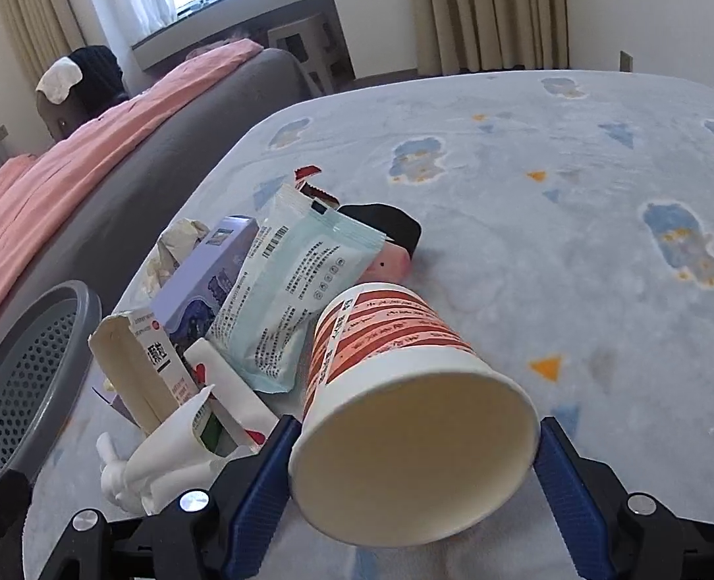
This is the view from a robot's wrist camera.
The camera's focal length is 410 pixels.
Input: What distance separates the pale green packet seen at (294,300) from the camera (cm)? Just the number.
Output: 20.2
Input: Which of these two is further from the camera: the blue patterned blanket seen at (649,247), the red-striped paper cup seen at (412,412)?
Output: blue patterned blanket
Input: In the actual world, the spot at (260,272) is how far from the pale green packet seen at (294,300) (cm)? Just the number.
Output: 2.7
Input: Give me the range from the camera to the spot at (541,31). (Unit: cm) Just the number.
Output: 138.0
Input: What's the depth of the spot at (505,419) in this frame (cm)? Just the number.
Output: 9.4
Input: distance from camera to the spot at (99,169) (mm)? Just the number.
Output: 580
